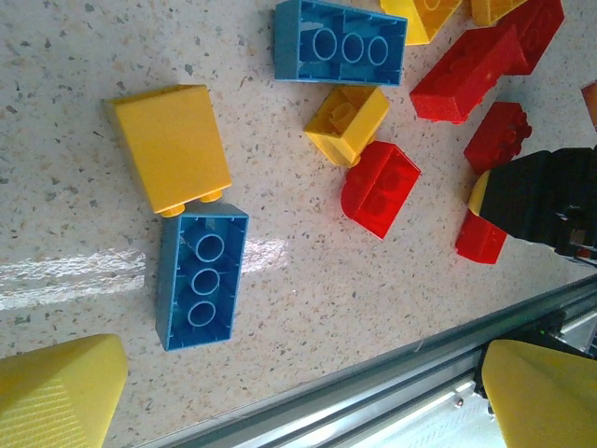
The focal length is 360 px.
The yellow lego at (173,144) sits 12.6 cm from the camera.
The camera depth at the blue lego at (201,274) is 16.4 cm.
Taking depth into account, the surface at (138,40) and the yellow lego at (173,144) are 4.7 cm apart.
